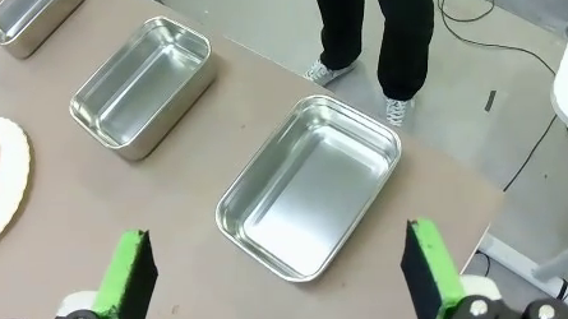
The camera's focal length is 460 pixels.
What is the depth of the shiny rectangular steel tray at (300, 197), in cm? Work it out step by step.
True size ~ 19.2 cm
Edges: (254, 258), (363, 113)
Size in the image = sqrt((363 - 254)**2 + (258 - 113)**2) = 181 px
Distance from the camera = focal length * true size / size in the image = 460 * 19.2 / 181 = 48.8 cm
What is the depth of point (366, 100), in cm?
157.7
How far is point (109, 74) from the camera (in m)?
0.61
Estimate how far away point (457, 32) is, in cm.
162.8
